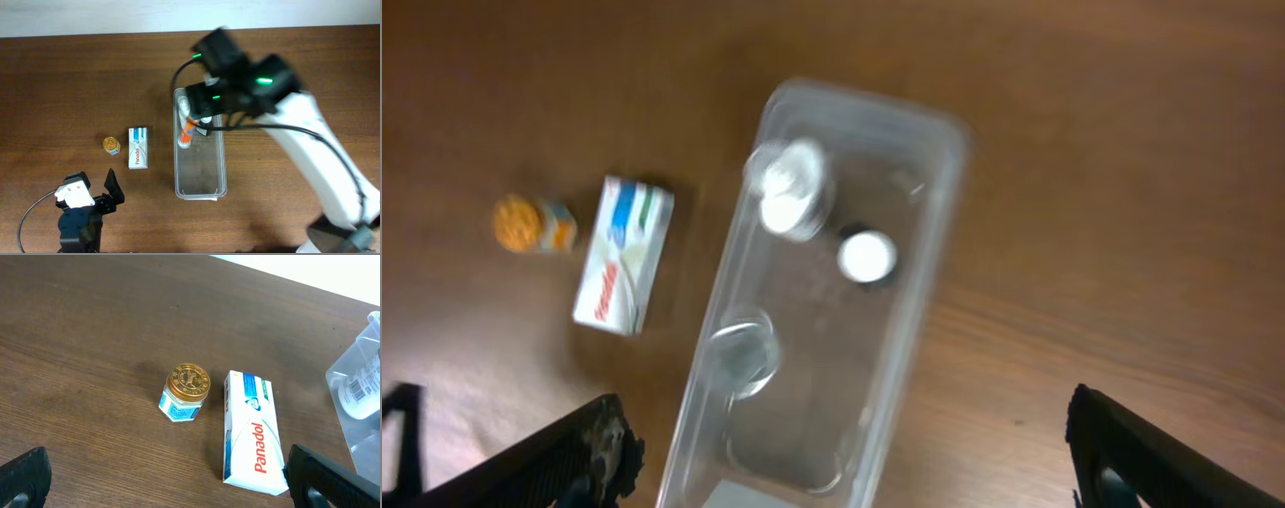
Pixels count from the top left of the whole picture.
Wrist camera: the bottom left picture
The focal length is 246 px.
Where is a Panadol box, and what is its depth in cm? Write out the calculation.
Position in the image: (253, 432)
Endpoints: (225, 432), (278, 433)
Apparent span = sqrt((278 - 225)^2 + (433 - 432)^2) = 53 px
Physical span: about 5.1 cm
Depth = focal length * physical span / apparent span = 246 * 5.1 / 53 = 23.7 cm
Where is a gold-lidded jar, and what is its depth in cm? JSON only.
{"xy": [185, 391], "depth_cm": 21.7}
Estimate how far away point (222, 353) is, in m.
0.340
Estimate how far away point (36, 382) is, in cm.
25.0
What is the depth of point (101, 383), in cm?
26.5
